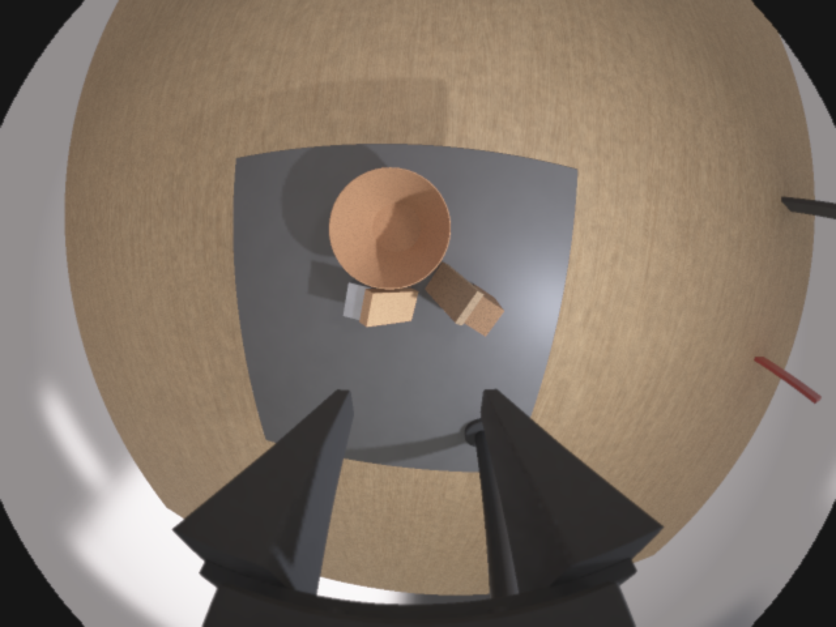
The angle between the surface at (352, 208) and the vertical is 28 deg.
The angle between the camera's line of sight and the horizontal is 72 deg.
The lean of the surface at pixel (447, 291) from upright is 34 deg.
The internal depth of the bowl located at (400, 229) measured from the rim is 9.8 cm.
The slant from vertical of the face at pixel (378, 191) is 29 deg.
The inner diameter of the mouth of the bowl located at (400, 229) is 19.9 cm.
